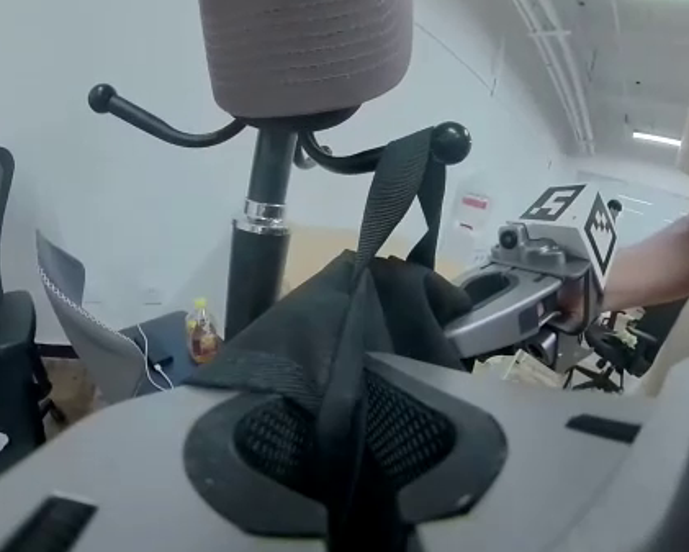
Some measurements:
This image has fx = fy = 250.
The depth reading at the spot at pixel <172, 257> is 96.0 centimeters.
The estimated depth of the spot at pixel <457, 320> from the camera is 17.6 centimeters.
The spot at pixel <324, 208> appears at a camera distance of 130.5 centimeters.
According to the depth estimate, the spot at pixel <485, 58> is 139.2 centimeters from the camera.
